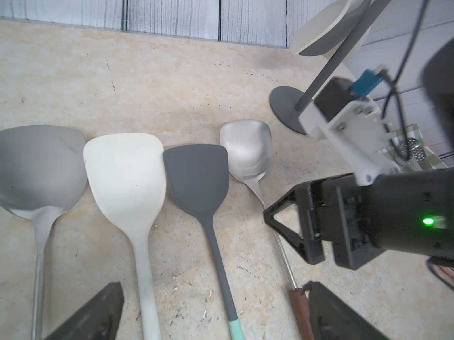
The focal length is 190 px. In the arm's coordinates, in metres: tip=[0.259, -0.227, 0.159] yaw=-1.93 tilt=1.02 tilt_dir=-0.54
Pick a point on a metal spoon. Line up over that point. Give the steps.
Metal spoon: at (29, 158)
Going straight down, the gripper lands at: (172, 293)
Offset right in the picture ≈ -0.170 m
Offset up in the picture ≈ 0.120 m
Picture right, in the arm's axes = (cos(yaw), sin(yaw)) = (cos(-1.93), sin(-1.93)) = (-0.352, -0.936)
Picture up, in the arm's axes = (-sin(yaw), cos(yaw)) = (0.936, -0.352)
Move = offset right × picture right + offset up × picture up = -0.170 × (-0.352, -0.936) + 0.120 × (0.936, -0.352) = (0.172, 0.117) m
New position = tip + move = (0.259, -0.227) + (0.172, 0.117) = (0.431, -0.110) m
Distance to move = √(0.172² + 0.117²) = 0.208 m
Lined up to begin with (within 0.02 m)? 0.208 ≥ 0.02, so no
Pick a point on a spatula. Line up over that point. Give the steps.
Spatula: at (123, 157)
Going straight down, the gripper lands at: (172, 293)
Offset right in the picture ≈ -0.075 m
Offset up in the picture ≈ 0.131 m
Picture right, in the arm's axes = (cos(yaw), sin(yaw)) = (cos(-1.93), sin(-1.93)) = (-0.352, -0.936)
Picture up, in the arm's axes = (-sin(yaw), cos(yaw)) = (0.936, -0.352)
Move = offset right × picture right + offset up × picture up = -0.075 × (-0.352, -0.936) + 0.131 × (0.936, -0.352) = (0.149, 0.024) m
New position = tip + move = (0.259, -0.227) + (0.149, 0.024) = (0.408, -0.203) m
Distance to move = √(0.149² + 0.024²) = 0.151 m
Lined up to begin with (within 0.02 m)? 0.151 ≥ 0.02, so no
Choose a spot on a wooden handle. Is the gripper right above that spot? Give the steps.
Wooden handle: at (299, 301)
Going straight down, the gripper lands at: (172, 293)
Offset right in the picture ≈ 0.157 m
Offset up in the picture ≈ -0.008 m
Picture right, in the arm's axes = (cos(yaw), sin(yaw)) = (cos(-1.93), sin(-1.93)) = (-0.352, -0.936)
Picture up, in the arm's axes = (-sin(yaw), cos(yaw)) = (0.936, -0.352)
Move = offset right × picture right + offset up × picture up = 0.157 × (-0.352, -0.936) + (-0.008) × (0.936, -0.352) = (-0.063, -0.144) m
New position = tip + move = (0.259, -0.227) + (-0.063, -0.144) = (0.196, -0.371) m
Distance to move = √((-0.063)² + (-0.144)²) = 0.157 m
Lined up (within 0.02 m)? 0.157 ≥ 0.02, so no
